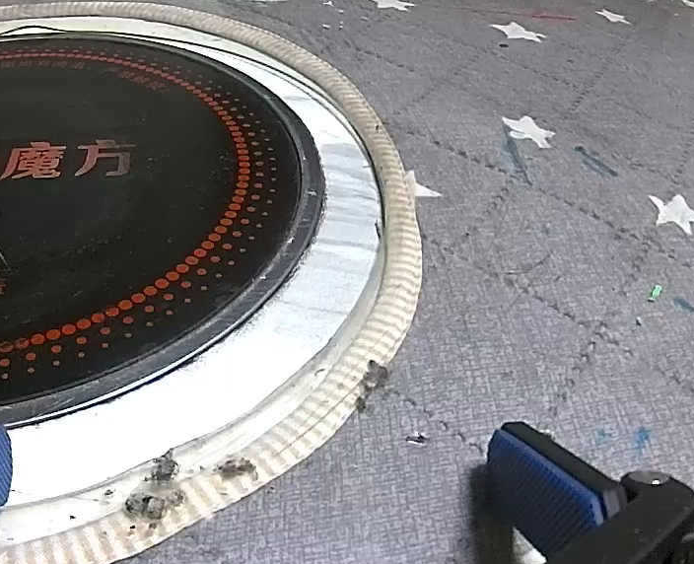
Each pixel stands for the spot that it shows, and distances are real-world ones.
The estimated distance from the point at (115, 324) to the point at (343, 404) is 6.2 cm.
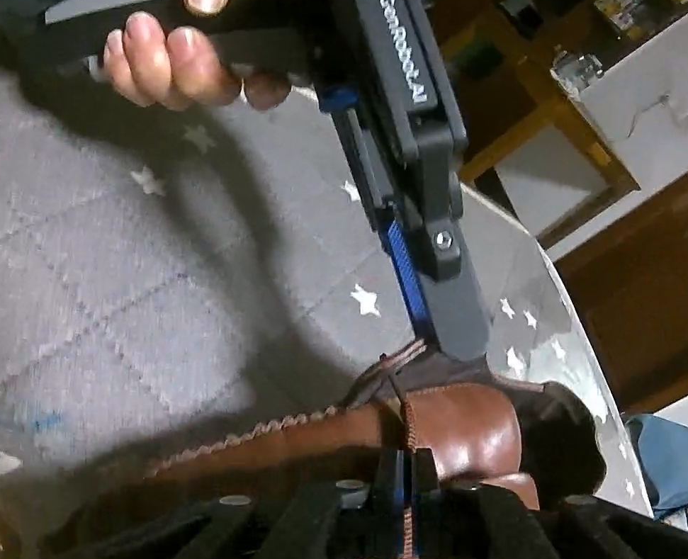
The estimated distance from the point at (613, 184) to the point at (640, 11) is 140.5 cm.
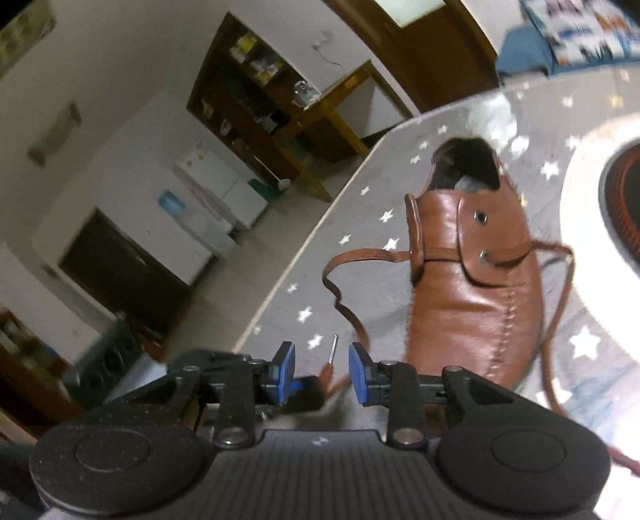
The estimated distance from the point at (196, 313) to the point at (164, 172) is 214.1 cm.
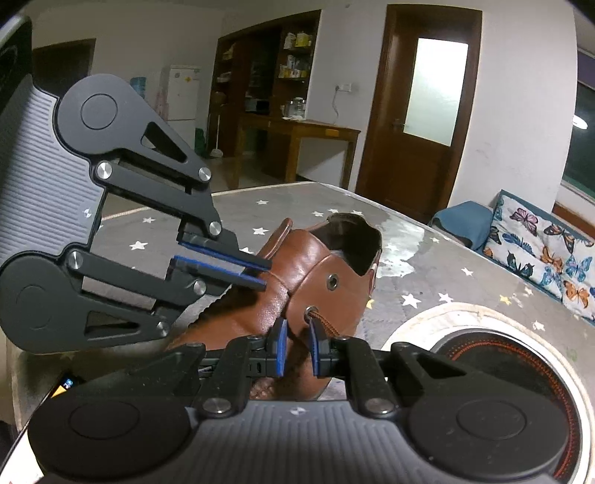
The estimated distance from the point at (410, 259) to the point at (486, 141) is 174.7 cm.
